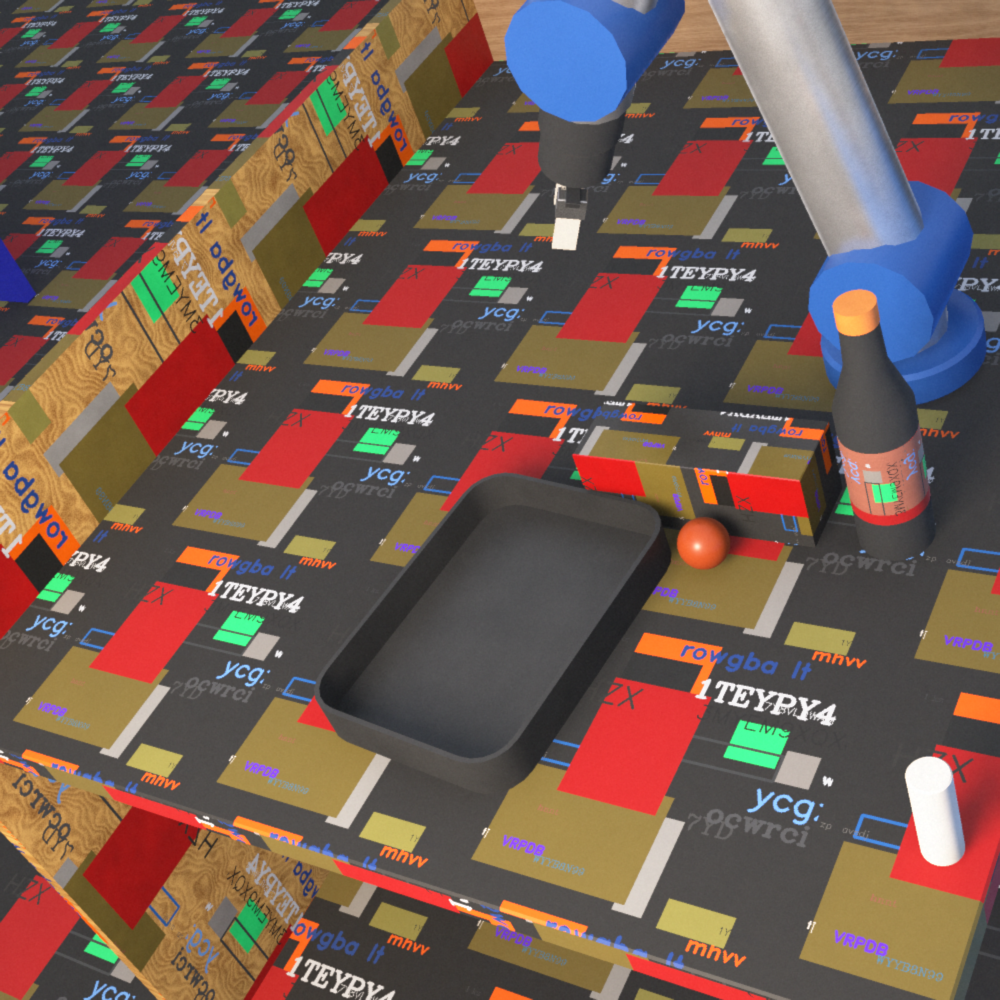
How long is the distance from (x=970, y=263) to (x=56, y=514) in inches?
36.29

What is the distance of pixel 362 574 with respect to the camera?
4.324ft

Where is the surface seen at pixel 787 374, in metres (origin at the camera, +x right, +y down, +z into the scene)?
(0.264, -0.115, 1.336)

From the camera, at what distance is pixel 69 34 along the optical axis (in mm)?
4610

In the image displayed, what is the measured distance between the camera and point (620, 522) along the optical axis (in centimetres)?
124.6

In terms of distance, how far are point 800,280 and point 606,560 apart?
39.3cm

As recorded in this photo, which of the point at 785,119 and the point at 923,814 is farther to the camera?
the point at 785,119

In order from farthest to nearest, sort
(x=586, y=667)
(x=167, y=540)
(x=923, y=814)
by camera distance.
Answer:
(x=167, y=540) → (x=586, y=667) → (x=923, y=814)

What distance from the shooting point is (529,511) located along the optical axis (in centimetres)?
130.5

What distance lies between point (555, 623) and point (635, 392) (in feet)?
0.955

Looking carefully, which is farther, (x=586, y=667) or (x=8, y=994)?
(x=8, y=994)

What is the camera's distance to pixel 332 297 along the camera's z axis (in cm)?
168.3

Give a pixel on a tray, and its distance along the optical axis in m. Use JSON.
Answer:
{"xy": [495, 630], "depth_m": 1.211}

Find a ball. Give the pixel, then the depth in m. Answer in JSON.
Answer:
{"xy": [703, 543], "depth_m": 1.162}

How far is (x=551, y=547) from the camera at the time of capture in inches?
49.70

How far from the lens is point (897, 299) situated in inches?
46.62

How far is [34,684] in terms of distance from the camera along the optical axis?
1349mm

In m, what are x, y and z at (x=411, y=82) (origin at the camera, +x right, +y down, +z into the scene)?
(-0.113, -0.533, 1.853)

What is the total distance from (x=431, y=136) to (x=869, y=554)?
988 millimetres
